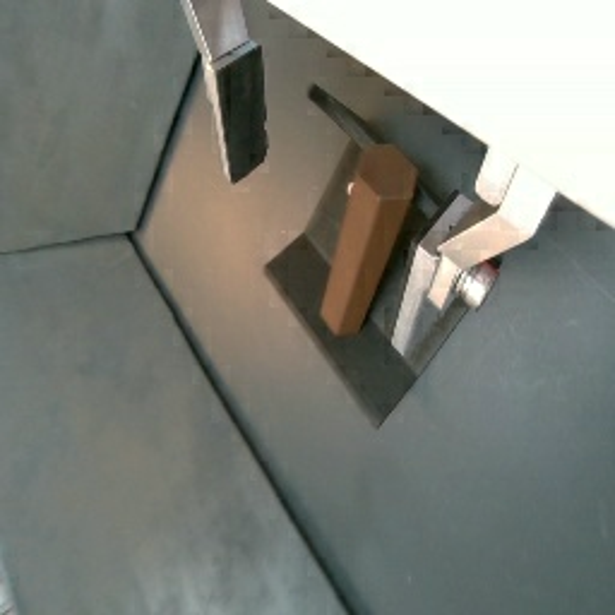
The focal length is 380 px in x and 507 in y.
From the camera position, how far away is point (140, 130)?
36.8cm

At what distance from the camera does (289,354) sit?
0.321 m

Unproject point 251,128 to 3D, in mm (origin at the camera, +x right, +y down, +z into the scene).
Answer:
(-21, -56, 156)

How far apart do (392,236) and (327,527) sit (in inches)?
8.01

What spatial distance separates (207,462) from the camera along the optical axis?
336 mm

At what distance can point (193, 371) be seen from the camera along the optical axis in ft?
1.200

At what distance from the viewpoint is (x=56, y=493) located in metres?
0.327

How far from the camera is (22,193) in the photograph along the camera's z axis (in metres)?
0.388

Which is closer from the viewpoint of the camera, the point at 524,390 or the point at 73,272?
the point at 524,390

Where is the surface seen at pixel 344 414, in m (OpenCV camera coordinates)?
(0.035, 0.063, 0.297)

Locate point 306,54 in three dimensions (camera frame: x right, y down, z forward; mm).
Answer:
(4, -148, 291)

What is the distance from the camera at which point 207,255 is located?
364mm

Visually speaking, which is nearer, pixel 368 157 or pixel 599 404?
pixel 368 157

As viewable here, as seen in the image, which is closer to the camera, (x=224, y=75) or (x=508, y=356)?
(x=224, y=75)

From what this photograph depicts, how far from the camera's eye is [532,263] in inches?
8.74

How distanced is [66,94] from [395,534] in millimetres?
411

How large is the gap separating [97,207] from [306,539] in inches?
13.00

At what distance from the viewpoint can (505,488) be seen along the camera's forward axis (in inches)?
9.38

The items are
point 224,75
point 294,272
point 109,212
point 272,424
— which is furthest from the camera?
point 109,212

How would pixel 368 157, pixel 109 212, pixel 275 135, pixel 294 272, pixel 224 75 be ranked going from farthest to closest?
pixel 109 212
pixel 275 135
pixel 294 272
pixel 368 157
pixel 224 75

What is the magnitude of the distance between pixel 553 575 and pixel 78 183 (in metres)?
0.473

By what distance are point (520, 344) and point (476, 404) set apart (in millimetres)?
40

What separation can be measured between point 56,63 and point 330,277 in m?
0.304
